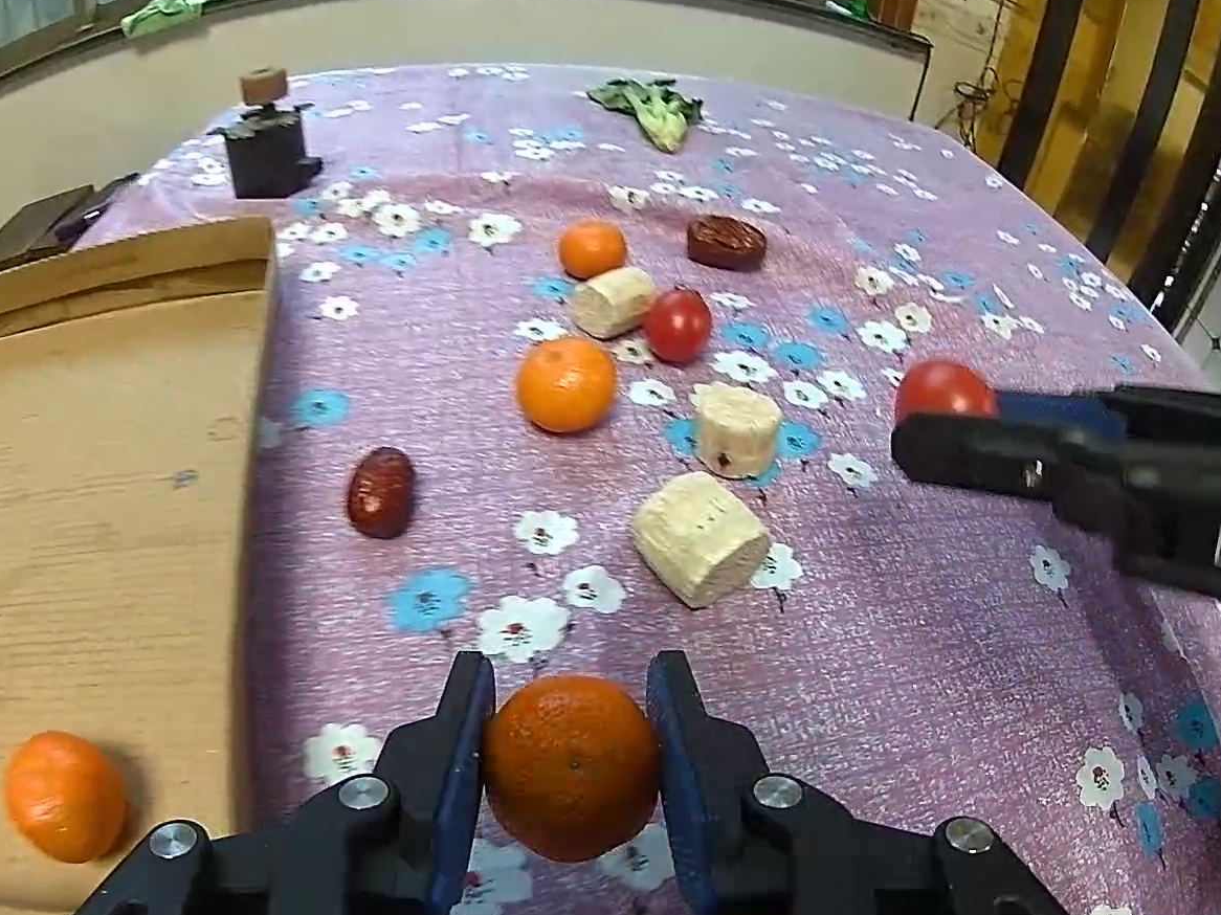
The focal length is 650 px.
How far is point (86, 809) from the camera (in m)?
0.11
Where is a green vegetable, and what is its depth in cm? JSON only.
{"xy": [661, 112], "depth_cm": 47.2}
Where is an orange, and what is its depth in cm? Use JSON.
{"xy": [568, 750], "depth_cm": 9.5}
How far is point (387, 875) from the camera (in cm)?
6.7
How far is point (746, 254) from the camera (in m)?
0.32
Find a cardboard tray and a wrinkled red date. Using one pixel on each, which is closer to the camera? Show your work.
Cardboard tray: at (26, 541), depth ~ 17.2 cm
Wrinkled red date: at (381, 485), depth ~ 19.3 cm
Depths: 17.2 < 19.3
Closer to the camera: cardboard tray
